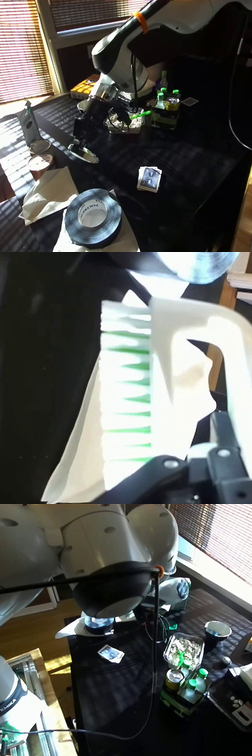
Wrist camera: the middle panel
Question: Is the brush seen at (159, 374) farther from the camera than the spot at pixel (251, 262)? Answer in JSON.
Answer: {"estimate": false}

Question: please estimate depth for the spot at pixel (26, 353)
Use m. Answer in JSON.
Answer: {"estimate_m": 0.234}

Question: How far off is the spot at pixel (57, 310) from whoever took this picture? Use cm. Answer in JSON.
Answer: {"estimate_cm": 24.2}

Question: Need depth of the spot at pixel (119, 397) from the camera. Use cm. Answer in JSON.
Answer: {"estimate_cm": 15.9}

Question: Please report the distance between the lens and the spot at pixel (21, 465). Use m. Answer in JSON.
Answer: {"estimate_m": 0.252}

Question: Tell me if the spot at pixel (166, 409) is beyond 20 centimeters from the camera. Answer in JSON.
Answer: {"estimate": false}

